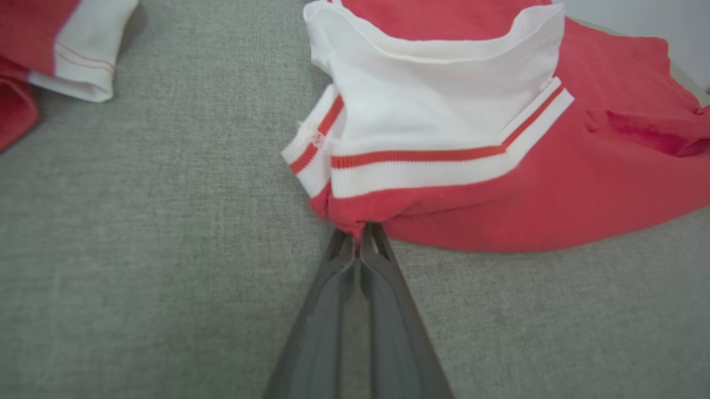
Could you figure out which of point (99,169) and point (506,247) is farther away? point (506,247)
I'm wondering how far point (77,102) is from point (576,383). 21.2cm
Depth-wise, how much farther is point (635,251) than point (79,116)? 3.8cm
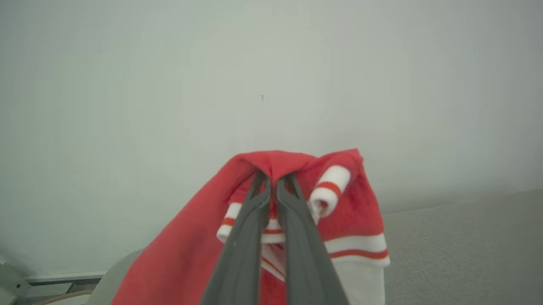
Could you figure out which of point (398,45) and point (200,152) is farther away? point (200,152)
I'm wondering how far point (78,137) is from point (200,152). 26.8cm
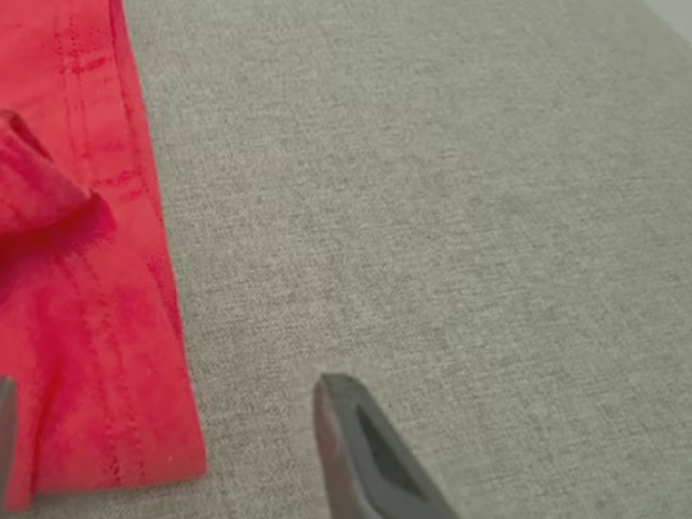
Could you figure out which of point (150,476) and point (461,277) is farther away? point (461,277)
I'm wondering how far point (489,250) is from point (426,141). 4.5cm
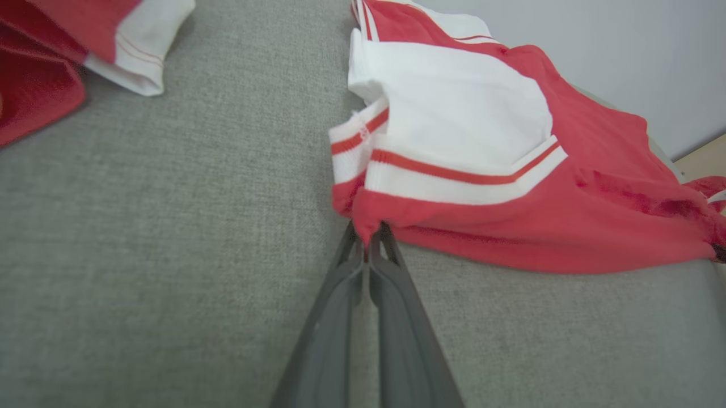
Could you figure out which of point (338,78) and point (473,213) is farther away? point (338,78)
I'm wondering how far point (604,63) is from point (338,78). 75.1cm
